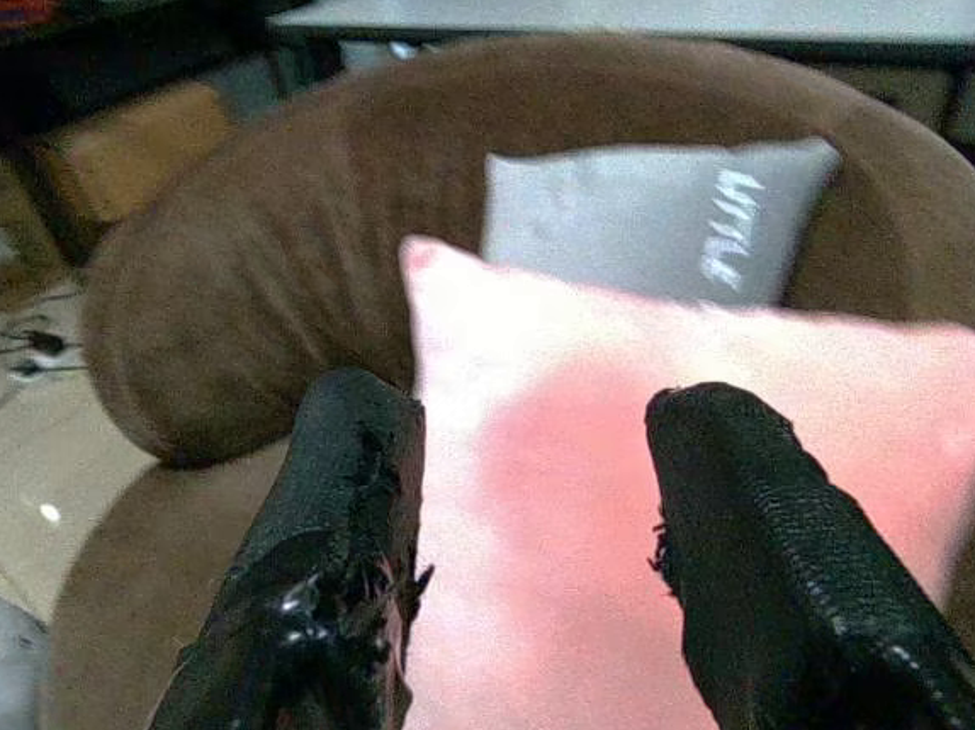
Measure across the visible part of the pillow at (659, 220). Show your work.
Physical span ≈ 24.3 cm
Opposite edges: (486, 220), (805, 220)
Span in the image = 805 − 486 = 319 px
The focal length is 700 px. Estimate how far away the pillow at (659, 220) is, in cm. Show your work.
Distance = focal length × physical span / span in the image = 700 × 24.3 / 319 = 53.3 cm
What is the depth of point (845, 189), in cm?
48.6
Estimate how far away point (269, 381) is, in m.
0.759
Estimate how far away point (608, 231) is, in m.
0.498
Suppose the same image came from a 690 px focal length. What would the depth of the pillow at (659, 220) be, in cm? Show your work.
Distance = focal length × physical span / span in the image = 690 × 24.3 / 319 = 52.6 cm
